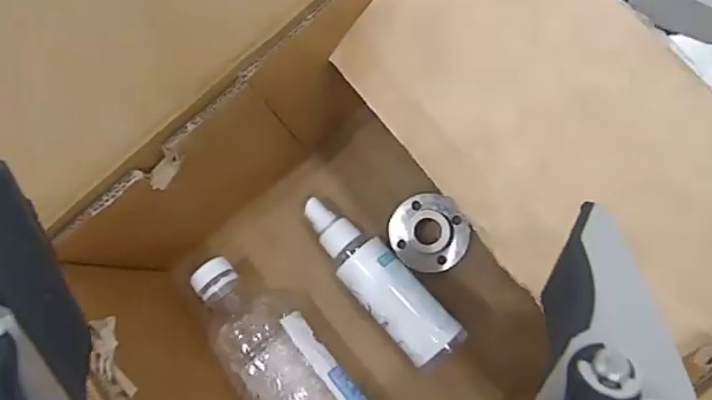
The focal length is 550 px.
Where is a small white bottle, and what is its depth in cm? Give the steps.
Pixel: (386, 294)
Edges: (306, 200), (444, 352)
Span in the image = sqrt((444 - 306)**2 + (352 - 200)**2) = 205 px
Actual span ~ 13.7 cm
Distance = focal length * actual span / span in the image = 550 * 13.7 / 205 = 36.8 cm
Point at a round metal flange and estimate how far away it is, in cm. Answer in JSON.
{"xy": [429, 234], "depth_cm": 38.2}
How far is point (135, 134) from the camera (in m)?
0.273
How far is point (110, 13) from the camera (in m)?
0.250
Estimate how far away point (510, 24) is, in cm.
26.5
